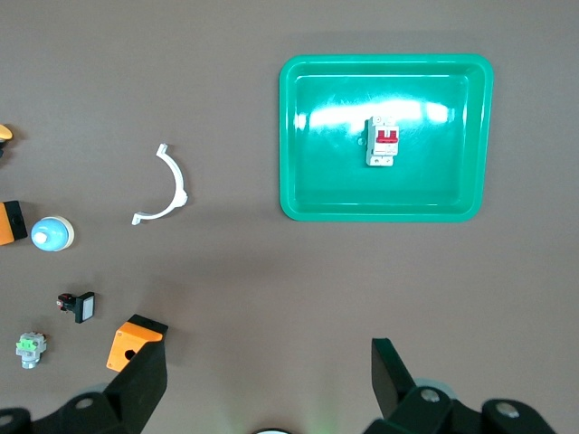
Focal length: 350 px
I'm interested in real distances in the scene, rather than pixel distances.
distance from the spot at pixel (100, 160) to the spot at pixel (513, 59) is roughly 70.8 centimeters
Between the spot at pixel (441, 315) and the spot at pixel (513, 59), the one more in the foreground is the spot at pixel (513, 59).
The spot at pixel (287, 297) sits 64.6 centimeters from the camera.
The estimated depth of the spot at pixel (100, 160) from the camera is 61.2 centimeters.
